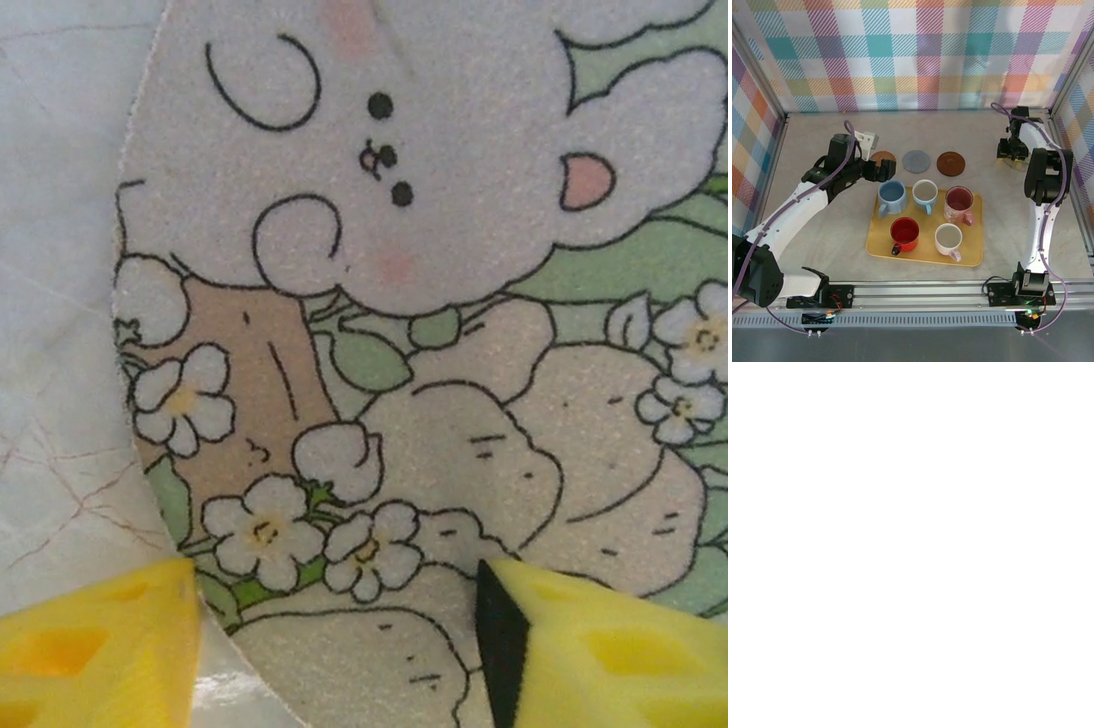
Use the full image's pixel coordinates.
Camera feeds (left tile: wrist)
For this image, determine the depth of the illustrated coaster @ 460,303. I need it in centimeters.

8.4 centimeters

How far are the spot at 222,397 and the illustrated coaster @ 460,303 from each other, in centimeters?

3.6 centimeters

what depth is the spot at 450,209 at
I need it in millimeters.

81 millimeters

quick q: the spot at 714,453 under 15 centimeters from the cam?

Yes

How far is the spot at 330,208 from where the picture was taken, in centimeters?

8.0 centimeters

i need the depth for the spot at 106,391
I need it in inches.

3.3 inches

